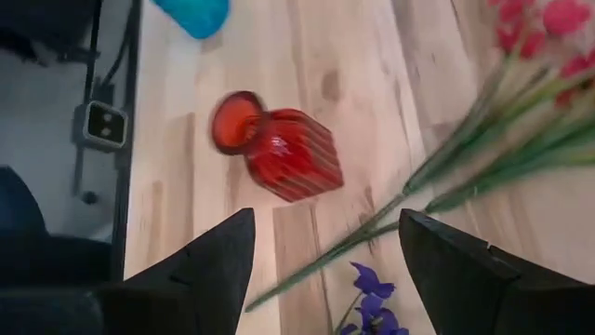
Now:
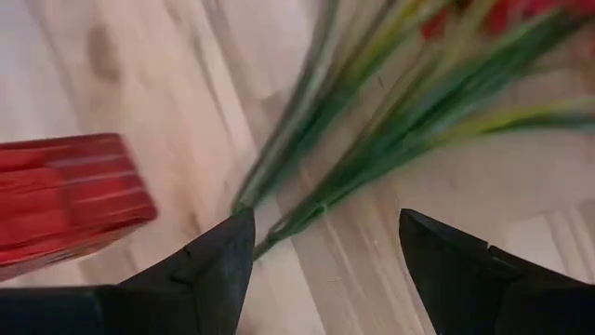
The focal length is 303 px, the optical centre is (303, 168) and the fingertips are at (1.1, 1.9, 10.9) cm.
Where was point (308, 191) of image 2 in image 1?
[457, 184]
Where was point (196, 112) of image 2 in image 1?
[387, 126]
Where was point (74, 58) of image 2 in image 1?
[312, 84]
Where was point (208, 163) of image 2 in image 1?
[388, 158]
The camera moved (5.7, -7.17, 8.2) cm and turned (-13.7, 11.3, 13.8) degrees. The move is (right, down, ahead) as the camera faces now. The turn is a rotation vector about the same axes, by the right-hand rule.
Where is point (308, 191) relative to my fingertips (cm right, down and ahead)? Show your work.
Match in image 1: (457, 184)
Lens distortion: small
Corrected for the turn = (457, 184) rotated by (13.7, -11.3, -13.8) degrees = (382, 84)
Disparity in y = 84 - 191 = -107 px
Pixels from centre = 84 - 168 = -84 px
Depth = (focal length * move down - pixels from centre * move ahead) / disparity = (303 * (-7.17) - (-84) * 8.2) / (-107) = (-2172.51 - (-688.8)) / (-107) = -1483.71 / (-107) = 13.9 cm
Right of the camera = (x - centre x) * depth / focal length = (308 - 303) * 13.9 / 303 = 0.2 cm
Down from the camera = (y - centre y) * depth / focal length = (191 - 168) * 13.9 / 303 = 1.1 cm
From the fingertips = (right, down, depth) - fingertips = (0.2, 1.1, 13.9) - (1.1, 1.9, 10.9) = (-0.9, -0.8, 3.0) cm
Between the fingers? no
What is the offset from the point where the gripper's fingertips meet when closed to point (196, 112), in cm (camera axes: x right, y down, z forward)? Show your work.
Match in image 1: (387, 126)
Lens distortion: small
Corrected for the turn = (387, 126) rotated by (13.7, -11.3, -13.8) degrees = (307, 38)
Disparity in x = 307 - 196 = 111 px
Pixels from centre = 307 - 303 = 4 px
Depth = (focal length * move right - pixels from centre * move ahead) / disparity = (303 * 5.7 - 4 * 8.2) / 111 = (1727.1 - 32.8) / 111 = 1694.3 / 111 = 15.3 cm
Right of the camera = (x - centre x) * depth / focal length = (196 - 303) * 15.3 / 303 = -5.4 cm
Down from the camera = (y - centre y) * depth / focal length = (112 - 168) * 15.3 / 303 = -2.8 cm
From the fingertips = (right, down, depth) - fingertips = (-5.4, -2.8, 15.3) - (1.1, 1.9, 10.9) = (-6.5, -4.7, 4.4) cm
Between the fingers? no
